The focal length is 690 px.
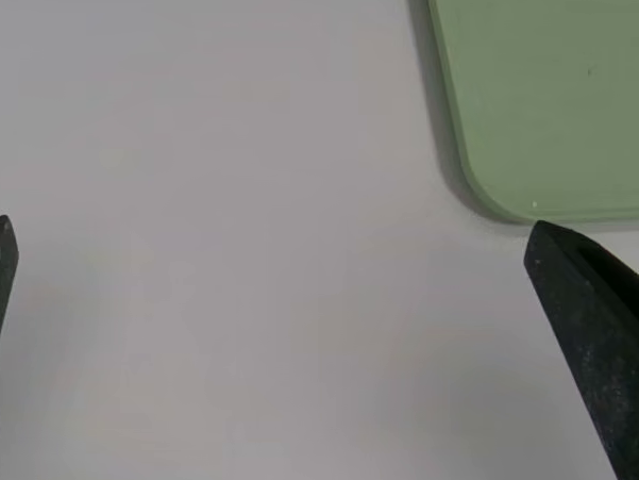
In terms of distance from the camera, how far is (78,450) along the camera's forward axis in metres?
0.266

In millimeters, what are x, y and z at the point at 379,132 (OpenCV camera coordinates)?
(28, -52, 347)

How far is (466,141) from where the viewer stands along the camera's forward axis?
0.345 meters

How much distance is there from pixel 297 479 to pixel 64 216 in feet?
0.500

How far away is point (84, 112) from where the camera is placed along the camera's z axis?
312 mm

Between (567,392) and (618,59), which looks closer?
(567,392)

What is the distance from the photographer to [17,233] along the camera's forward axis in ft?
0.940

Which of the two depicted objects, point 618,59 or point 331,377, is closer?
point 331,377

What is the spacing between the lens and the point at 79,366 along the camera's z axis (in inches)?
10.88

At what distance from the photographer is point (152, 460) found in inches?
10.74

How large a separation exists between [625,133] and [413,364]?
172 mm

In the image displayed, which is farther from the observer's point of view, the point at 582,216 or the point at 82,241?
the point at 582,216

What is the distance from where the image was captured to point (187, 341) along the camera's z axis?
29.1 centimetres

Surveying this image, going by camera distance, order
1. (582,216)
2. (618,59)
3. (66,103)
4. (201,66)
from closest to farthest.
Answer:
(66,103) < (201,66) < (582,216) < (618,59)

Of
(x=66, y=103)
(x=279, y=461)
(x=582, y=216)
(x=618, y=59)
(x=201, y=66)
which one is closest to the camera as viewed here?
(x=279, y=461)

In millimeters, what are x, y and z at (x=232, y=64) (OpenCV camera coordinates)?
(-44, -86, 339)

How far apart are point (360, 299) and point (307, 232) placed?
3.9 centimetres

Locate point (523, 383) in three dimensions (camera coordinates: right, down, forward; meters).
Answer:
(0.091, 0.066, 0.325)

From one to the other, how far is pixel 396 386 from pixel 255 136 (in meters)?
0.133

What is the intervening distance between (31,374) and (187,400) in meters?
0.066

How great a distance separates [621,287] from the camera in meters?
0.111

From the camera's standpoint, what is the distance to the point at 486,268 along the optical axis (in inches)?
13.32

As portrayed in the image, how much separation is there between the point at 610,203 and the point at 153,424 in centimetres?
24.7
